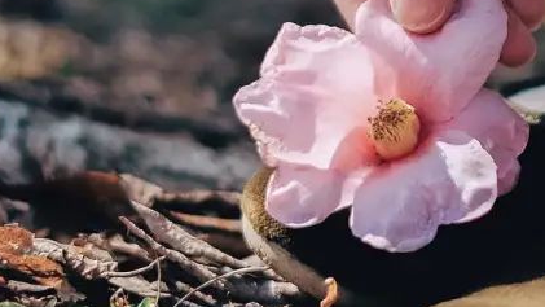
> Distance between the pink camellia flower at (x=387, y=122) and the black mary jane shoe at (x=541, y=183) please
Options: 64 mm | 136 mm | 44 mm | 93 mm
64 mm
